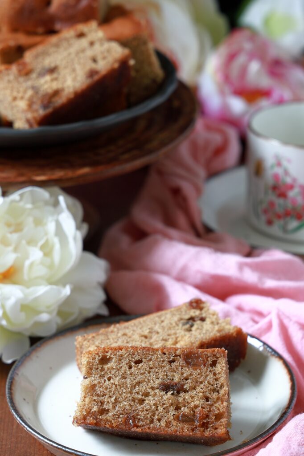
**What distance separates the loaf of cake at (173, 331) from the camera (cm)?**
50.0 centimeters

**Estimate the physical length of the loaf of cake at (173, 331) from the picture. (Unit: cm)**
9.0 centimeters

